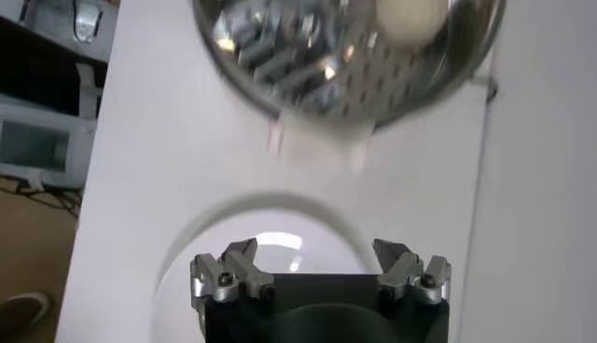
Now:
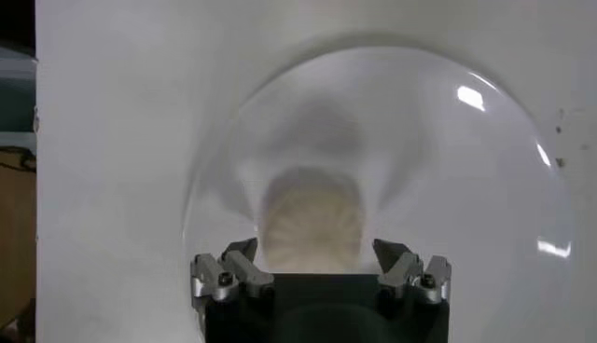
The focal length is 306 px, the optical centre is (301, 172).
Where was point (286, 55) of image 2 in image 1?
[232, 192]
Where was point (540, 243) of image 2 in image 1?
hidden
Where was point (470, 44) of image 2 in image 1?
[340, 195]
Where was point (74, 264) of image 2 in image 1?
[87, 301]
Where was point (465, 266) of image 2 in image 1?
hidden
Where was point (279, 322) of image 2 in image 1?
on the gripper
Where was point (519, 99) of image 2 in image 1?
[365, 229]
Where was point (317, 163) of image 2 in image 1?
hidden
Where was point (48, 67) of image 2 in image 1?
[92, 185]
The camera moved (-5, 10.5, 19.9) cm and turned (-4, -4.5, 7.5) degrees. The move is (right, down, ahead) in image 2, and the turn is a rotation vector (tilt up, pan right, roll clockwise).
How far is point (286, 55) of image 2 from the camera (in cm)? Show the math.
Same point in image 1: (232, 192)
Lens distortion: small
Without the rotation = (232, 192) rotated by (4, 4.5, -7.5) degrees = (259, 178)
Shift in y = 178 - 55 = 123 px
Pixels from centre = 178 - 172 = 6 px
Depth = (focal length * move down - pixels from centre * move ahead) / shift = (306 * 10.5 - 6 * 19.9) / 123 = (3213 - 119.4) / 123 = 3093.6 / 123 = 25.2 cm
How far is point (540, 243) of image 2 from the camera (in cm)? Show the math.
Same point in image 1: hidden, so can't triangulate
Depth: about 26.4 cm
